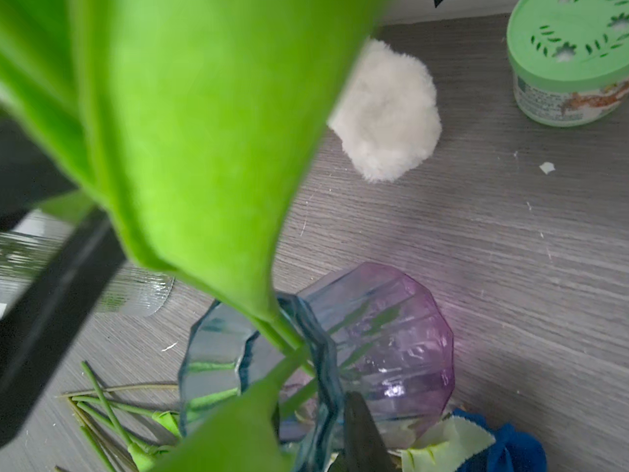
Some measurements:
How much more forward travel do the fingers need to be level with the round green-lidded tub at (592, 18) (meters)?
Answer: 0.126 m
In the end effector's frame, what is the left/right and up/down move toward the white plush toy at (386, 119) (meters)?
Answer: 0.031 m right, 0.052 m up
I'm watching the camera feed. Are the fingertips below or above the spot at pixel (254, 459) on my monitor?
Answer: above
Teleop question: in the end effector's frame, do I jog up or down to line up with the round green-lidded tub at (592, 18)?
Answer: up
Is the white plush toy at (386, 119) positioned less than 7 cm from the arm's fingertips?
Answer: no
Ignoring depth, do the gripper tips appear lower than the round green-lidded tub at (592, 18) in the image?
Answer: yes
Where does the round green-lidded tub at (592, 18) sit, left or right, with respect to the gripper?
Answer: right
